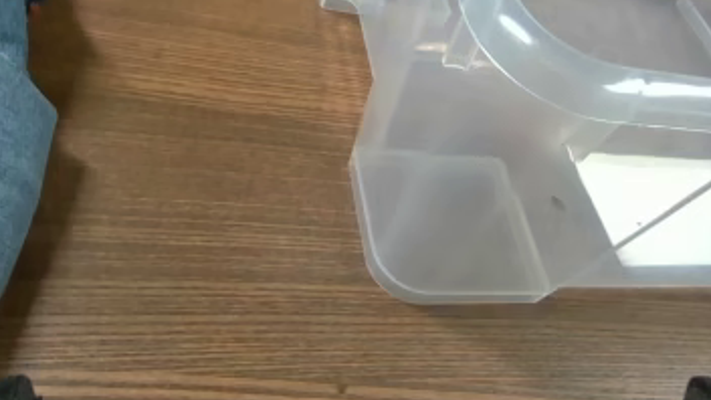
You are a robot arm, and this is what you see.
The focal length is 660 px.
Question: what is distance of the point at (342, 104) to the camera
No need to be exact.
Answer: Roughly 31 centimetres

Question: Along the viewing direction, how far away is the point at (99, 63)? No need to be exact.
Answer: Roughly 28 centimetres

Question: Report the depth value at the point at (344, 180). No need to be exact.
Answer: Roughly 28 centimetres

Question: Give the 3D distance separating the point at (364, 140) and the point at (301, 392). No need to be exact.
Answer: Roughly 10 centimetres

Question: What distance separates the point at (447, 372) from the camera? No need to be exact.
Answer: Roughly 24 centimetres

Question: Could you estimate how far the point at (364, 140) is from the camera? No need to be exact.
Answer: Roughly 26 centimetres

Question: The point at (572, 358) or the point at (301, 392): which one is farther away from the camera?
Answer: The point at (572, 358)

